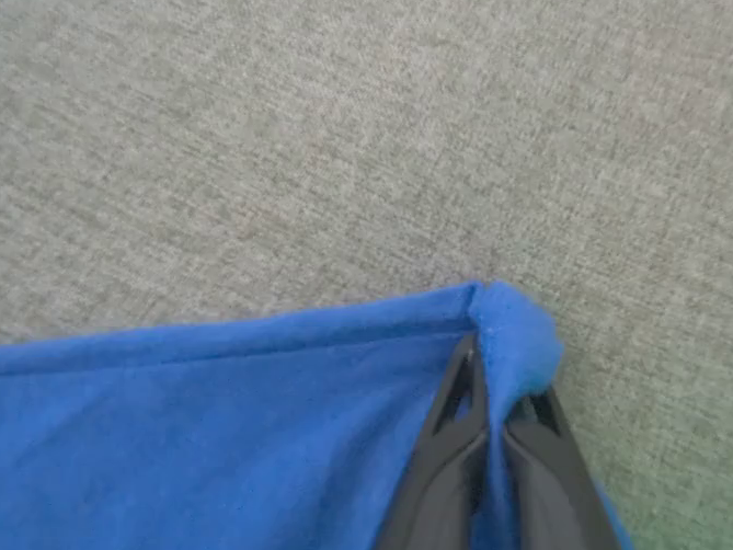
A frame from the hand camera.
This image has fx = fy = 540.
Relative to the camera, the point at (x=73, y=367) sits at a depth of 0.099m.
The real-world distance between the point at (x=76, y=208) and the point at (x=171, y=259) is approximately 0.021m.
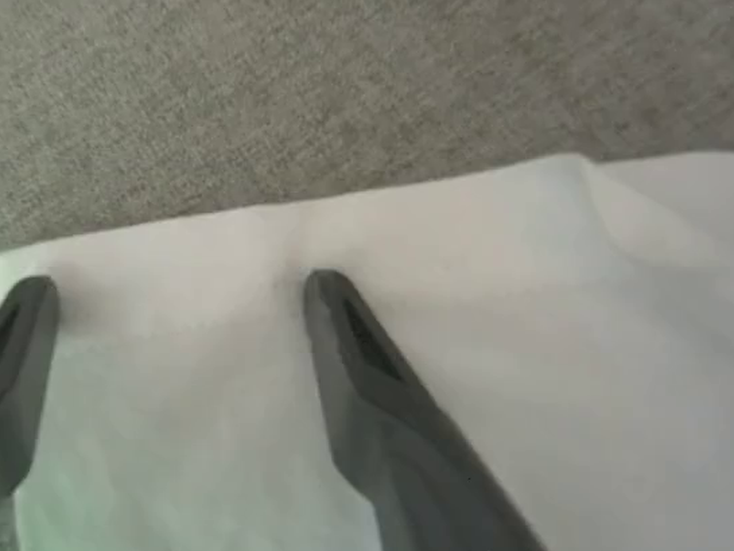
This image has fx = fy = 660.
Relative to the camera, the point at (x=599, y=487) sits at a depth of 0.102m.
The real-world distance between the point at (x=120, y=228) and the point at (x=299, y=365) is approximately 0.037m.
